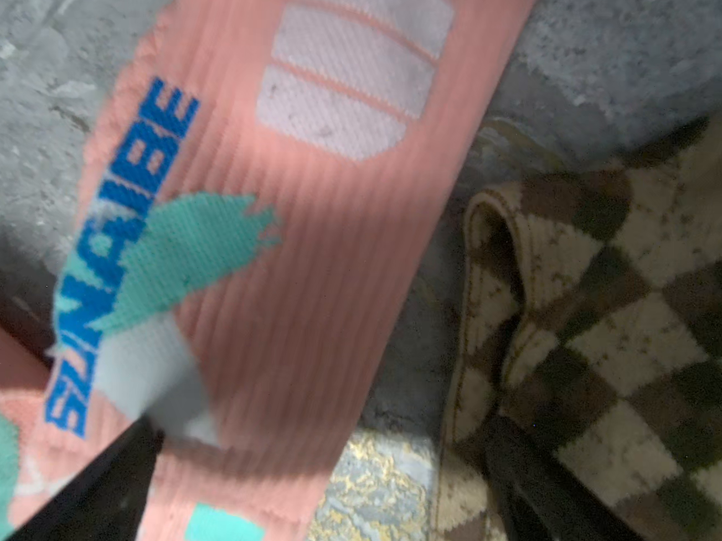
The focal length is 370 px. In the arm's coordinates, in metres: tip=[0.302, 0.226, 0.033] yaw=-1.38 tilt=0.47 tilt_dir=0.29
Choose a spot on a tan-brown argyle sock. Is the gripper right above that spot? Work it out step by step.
Tan-brown argyle sock: at (644, 307)
Where the gripper would land: (330, 428)
Error right in the picture ≈ 0.085 m
Error up in the picture ≈ 0.031 m
Picture right, in the arm's axes = (cos(yaw), sin(yaw)) = (cos(-1.38), sin(-1.38)) = (0.190, -0.982)
Picture up, in the arm's axes = (-sin(yaw), cos(yaw)) = (0.982, 0.190)
Move = error right · picture right + error up · picture up = 0.085 · (0.190, -0.982) + 0.031 · (0.982, 0.190) = (0.047, -0.078) m
Target = tip + move = (0.302, 0.226) + (0.047, -0.078) = (0.349, 0.148) m
Distance to move = √(0.047² + (-0.078)²) = 0.091 m
Lined up (within 0.02 m)? 0.091 ≥ 0.02, so no
